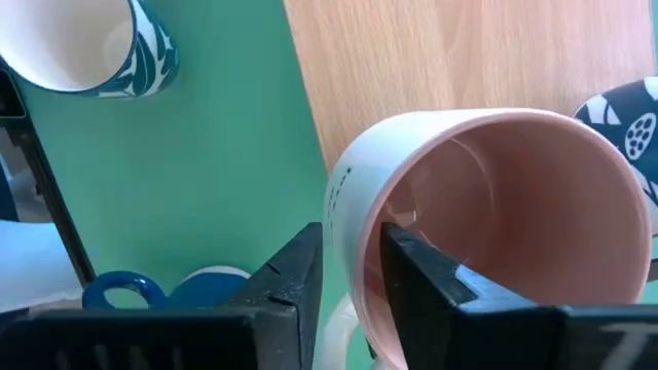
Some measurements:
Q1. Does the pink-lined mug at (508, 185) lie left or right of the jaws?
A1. right

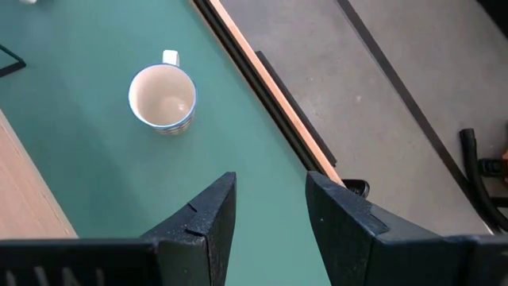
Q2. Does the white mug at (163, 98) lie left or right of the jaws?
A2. left

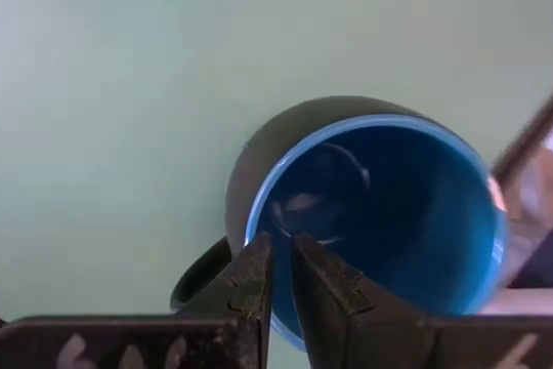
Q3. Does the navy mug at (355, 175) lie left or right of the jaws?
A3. right

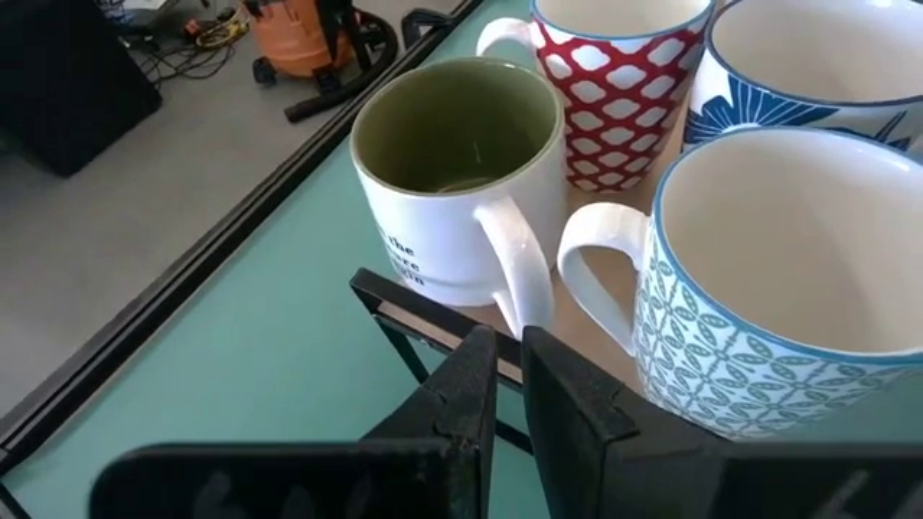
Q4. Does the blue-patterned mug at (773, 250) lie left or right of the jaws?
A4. right

